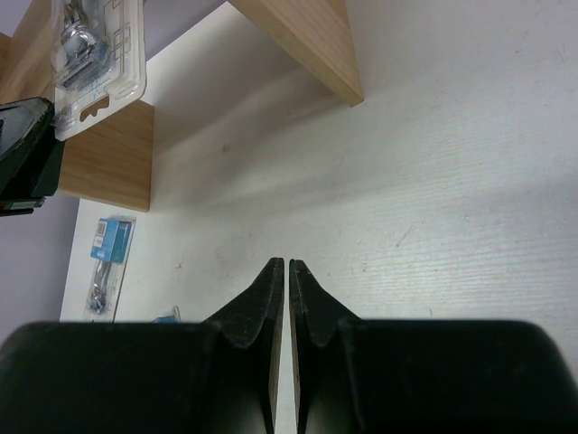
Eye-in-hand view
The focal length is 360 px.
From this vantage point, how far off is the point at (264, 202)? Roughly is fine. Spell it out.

Four hundred seven millimetres

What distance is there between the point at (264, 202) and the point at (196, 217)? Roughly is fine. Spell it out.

One hundred twenty-six millimetres

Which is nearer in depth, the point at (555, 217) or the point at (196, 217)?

The point at (555, 217)

